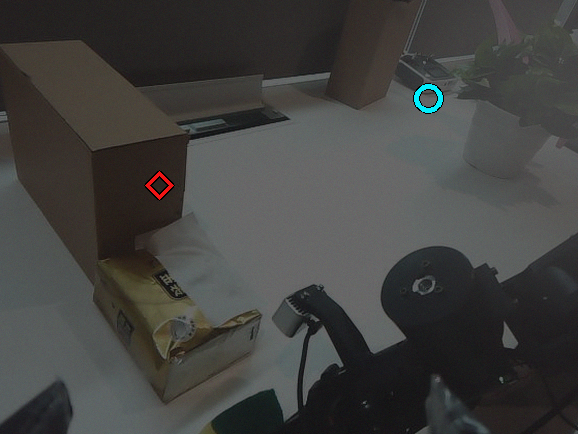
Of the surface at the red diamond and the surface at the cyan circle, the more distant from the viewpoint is the surface at the cyan circle.
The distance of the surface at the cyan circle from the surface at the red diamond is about 0.998 m.
